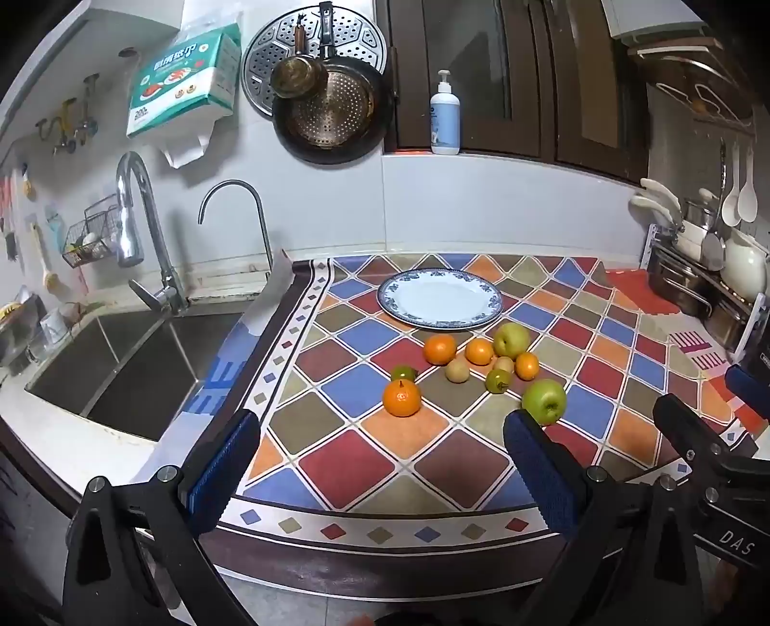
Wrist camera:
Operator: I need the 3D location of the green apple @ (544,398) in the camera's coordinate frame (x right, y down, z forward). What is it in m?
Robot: (0.160, 0.071, 0.254)
